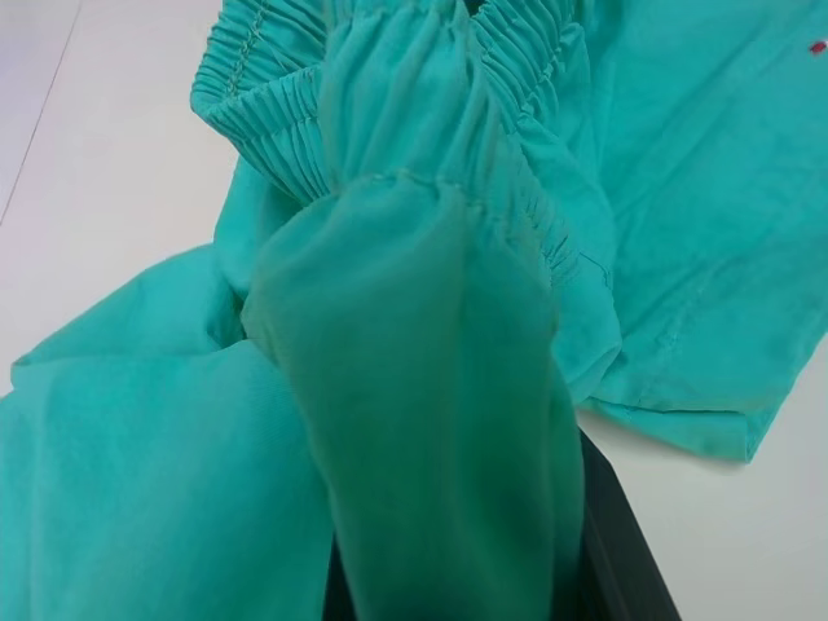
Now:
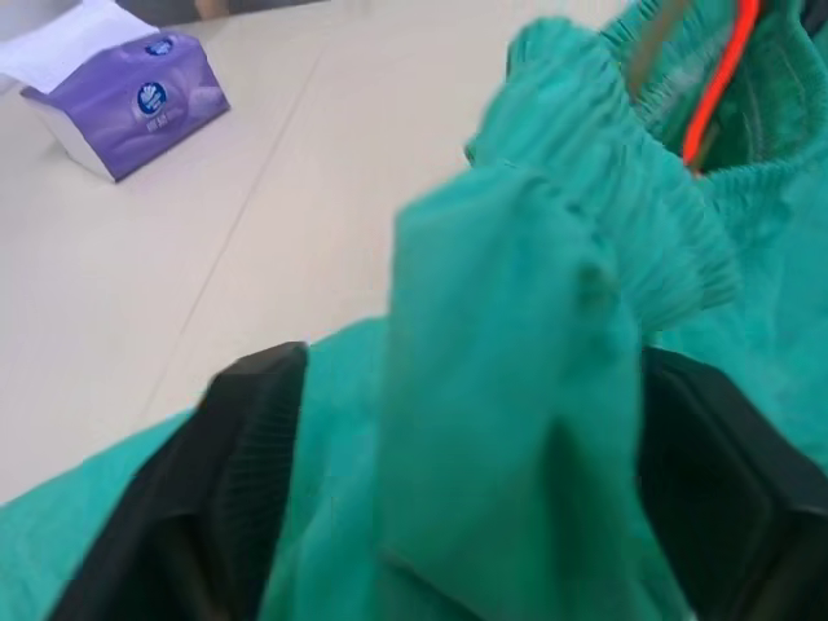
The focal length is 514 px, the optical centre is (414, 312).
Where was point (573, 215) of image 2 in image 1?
moved
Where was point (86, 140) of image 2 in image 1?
out of view
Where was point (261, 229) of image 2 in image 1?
[43, 177]
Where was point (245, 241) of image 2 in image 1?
[24, 195]
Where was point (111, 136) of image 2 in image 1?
out of view
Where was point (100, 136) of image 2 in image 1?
out of view
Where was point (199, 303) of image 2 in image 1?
out of view
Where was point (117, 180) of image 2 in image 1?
out of view
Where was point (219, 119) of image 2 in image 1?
out of view
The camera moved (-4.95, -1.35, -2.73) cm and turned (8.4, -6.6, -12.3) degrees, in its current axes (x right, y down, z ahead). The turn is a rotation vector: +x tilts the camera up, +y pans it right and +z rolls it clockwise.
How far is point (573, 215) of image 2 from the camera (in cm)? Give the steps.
Match in image 1: it moved, so can't triangulate
Estimated depth: about 7.9 cm
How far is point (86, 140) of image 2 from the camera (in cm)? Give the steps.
Match in image 1: out of view, so can't triangulate
Estimated depth: about 36.3 cm
